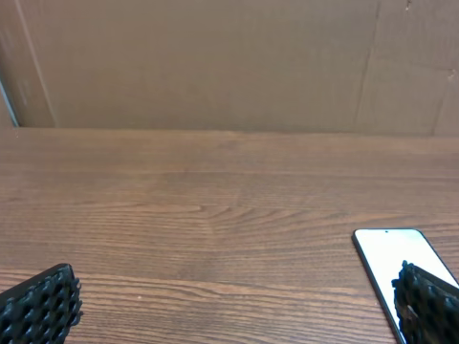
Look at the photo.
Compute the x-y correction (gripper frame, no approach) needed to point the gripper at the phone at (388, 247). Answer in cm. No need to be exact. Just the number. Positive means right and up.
17, -14
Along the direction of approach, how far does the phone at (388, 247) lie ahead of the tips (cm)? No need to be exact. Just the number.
19
